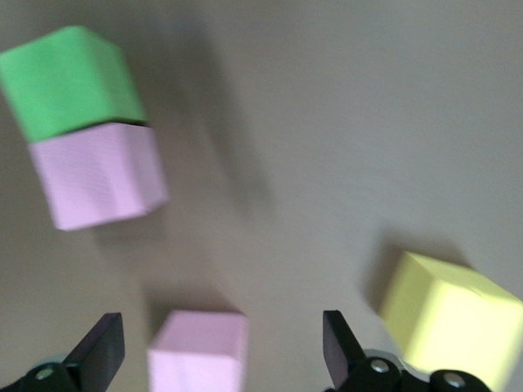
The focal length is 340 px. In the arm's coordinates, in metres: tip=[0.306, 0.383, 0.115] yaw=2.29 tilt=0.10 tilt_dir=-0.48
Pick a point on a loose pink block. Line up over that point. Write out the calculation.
Loose pink block: at (199, 356)
Where the gripper would land: (245, 242)
Error right in the image ≈ -0.029 m
Error up in the image ≈ -0.065 m
Image right, in the arm's axes = (cos(yaw), sin(yaw)) = (cos(2.29), sin(2.29)) = (-0.659, 0.752)
Image up, in the arm's axes = (-sin(yaw), cos(yaw)) = (-0.752, -0.659)
Move = error right · image right + error up · image up = -0.029 · (-0.659, 0.752) + (-0.065) · (-0.752, -0.659) = (0.068, 0.021) m
New position = tip + move = (0.306, 0.383) + (0.068, 0.021) = (0.374, 0.404) m
Length of the move = √(0.068² + 0.021²) = 0.071 m
Already lined up (within 0.02 m)? 0.071 ≥ 0.02, so no
